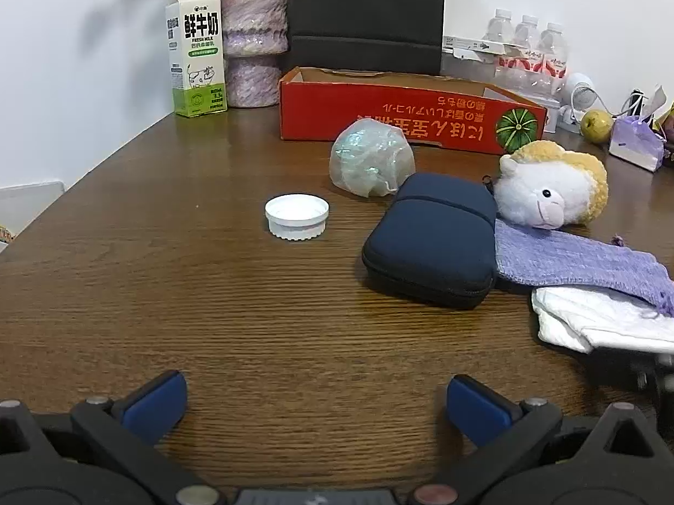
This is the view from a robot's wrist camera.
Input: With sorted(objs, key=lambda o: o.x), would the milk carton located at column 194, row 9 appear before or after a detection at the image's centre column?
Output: Before
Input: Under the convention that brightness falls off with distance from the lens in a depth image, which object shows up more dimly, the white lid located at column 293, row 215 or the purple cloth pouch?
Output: The purple cloth pouch
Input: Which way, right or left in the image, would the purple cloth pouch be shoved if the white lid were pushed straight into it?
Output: Right
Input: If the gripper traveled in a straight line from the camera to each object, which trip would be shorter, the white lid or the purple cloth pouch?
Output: The white lid
